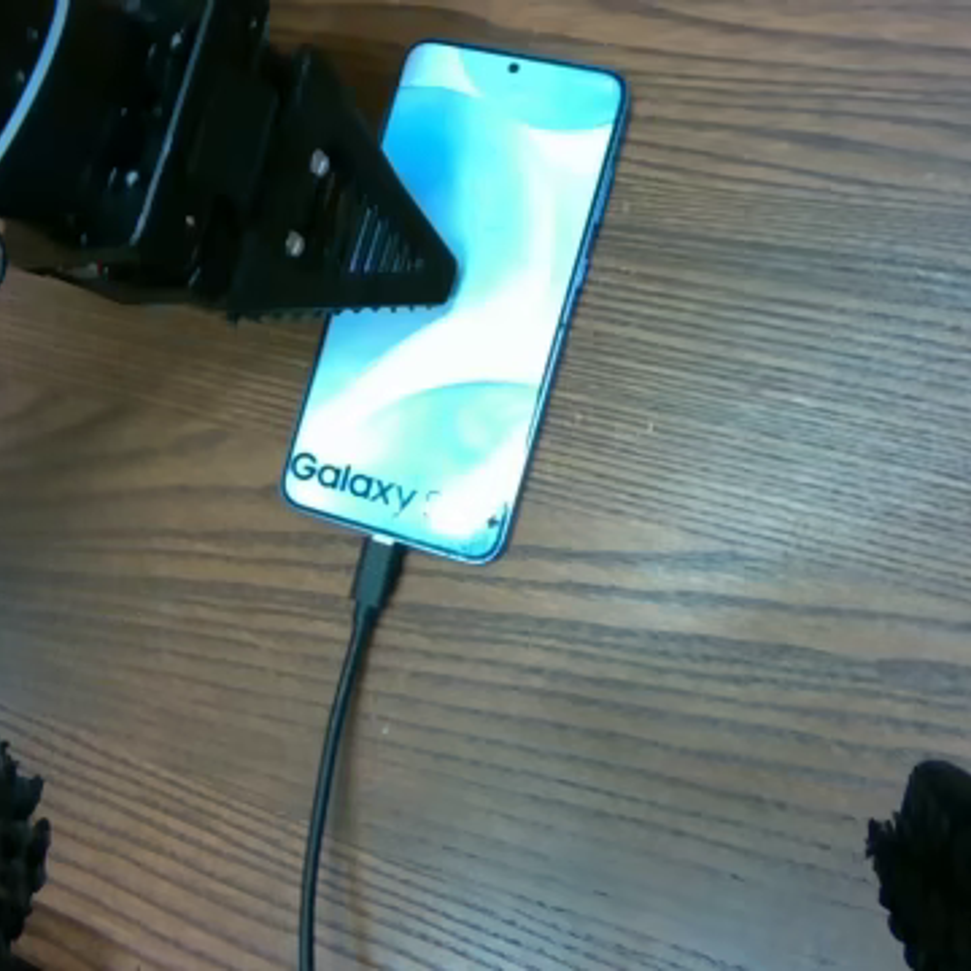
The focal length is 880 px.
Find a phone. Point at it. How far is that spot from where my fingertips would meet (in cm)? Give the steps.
Where the fingertips would meet: at (476, 802), depth ≈ 9.5 cm
Phone: at (416, 430), depth ≈ 27.7 cm
Forward = object depth - fingertip depth = 27.7 - 9.5 = 18.2 cm
Right of the fingertips ≈ -1.9 cm
Down from the fingertips ≈ -5.1 cm
Distance = sqrt(forward^2 + right^2 + down^2) = sqrt(18.2^2 + (-1.9)^2 + (-5.1)^2) = 19.0 cm
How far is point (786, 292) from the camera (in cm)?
25.4
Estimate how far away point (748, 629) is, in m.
0.248
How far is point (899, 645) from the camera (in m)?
0.235
